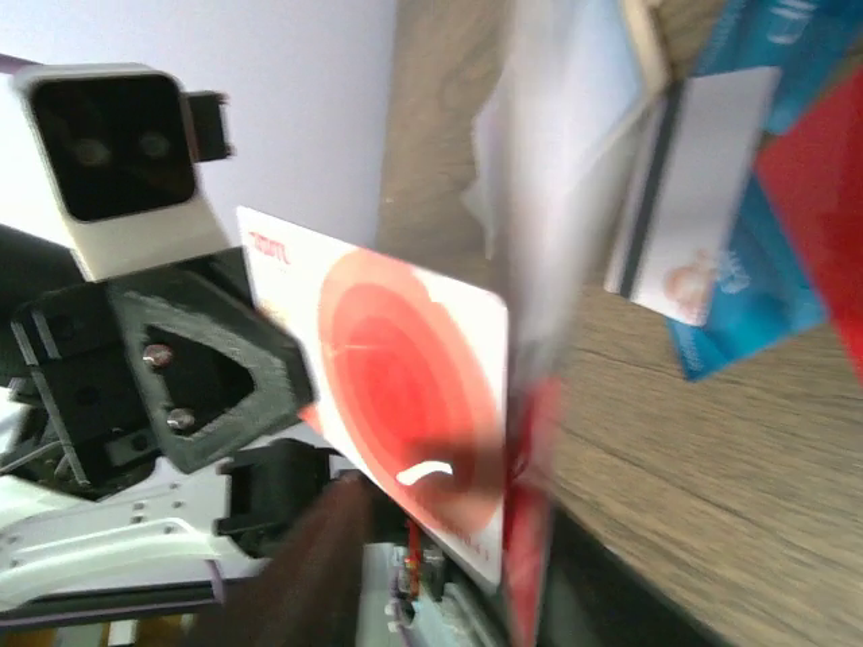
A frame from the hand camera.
Camera's view: is rightward or leftward the way to push the red card at (x=811, y=169) so it ends up touching the red-circle card at (x=402, y=343)? Leftward
Which way should the camera pan to push the red card at (x=811, y=169) further from the centre of the view, left or right? Left
Suppose a lens blur is added that grows stronger with distance from the camera. Which of the red-circle card at (x=402, y=343) or the red card at (x=811, y=169) would be more blurred? The red card
